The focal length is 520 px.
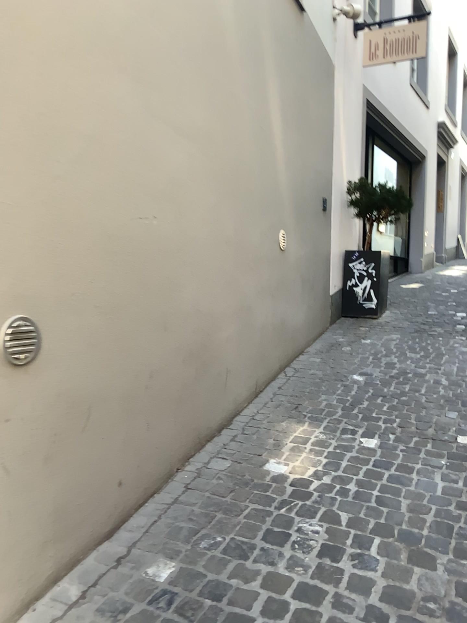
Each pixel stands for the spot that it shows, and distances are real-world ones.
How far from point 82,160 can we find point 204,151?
992 millimetres

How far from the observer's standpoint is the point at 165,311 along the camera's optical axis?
93.1 inches

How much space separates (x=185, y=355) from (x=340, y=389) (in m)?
1.40

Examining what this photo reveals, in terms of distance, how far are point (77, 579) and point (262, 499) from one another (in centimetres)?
81

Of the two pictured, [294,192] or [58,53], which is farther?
[294,192]

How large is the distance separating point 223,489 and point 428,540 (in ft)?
2.82

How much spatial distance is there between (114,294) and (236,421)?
4.54 feet

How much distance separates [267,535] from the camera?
1.96 metres

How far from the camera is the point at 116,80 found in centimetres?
195

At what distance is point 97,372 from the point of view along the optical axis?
191cm

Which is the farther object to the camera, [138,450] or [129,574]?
[138,450]

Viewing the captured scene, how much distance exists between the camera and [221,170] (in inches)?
113

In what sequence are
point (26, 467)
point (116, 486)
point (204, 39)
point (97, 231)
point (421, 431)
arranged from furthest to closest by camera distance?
point (421, 431), point (204, 39), point (116, 486), point (97, 231), point (26, 467)

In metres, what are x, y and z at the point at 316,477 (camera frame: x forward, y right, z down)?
(2.38, 0.37, 0.77)

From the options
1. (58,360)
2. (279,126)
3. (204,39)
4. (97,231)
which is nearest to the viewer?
(58,360)

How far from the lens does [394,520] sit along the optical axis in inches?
79.5

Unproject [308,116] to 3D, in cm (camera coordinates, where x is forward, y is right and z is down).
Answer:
(464, 67, -172)

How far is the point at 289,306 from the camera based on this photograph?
412cm

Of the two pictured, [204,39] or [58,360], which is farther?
[204,39]

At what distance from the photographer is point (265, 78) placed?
11.4 ft

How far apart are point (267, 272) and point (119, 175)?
179 centimetres

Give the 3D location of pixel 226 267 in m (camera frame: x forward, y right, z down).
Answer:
(2.98, -0.05, -0.24)

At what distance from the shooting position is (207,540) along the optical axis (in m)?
1.94
